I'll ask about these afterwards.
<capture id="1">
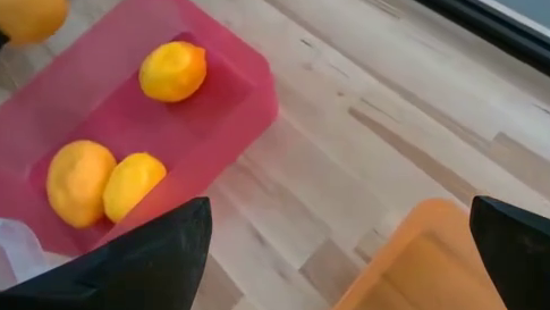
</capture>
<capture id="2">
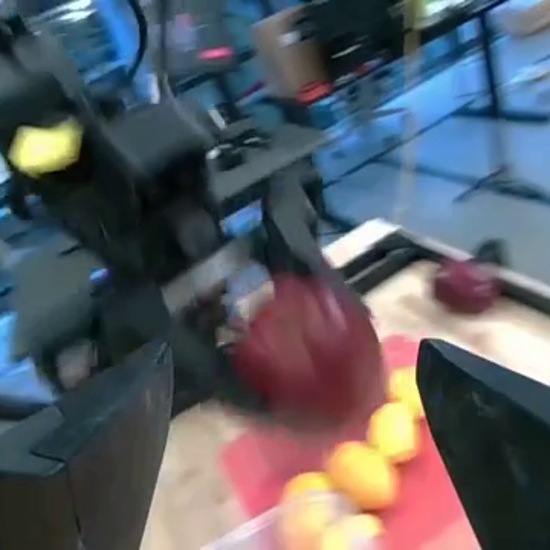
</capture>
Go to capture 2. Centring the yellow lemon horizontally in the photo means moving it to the left.
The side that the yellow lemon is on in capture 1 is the left.
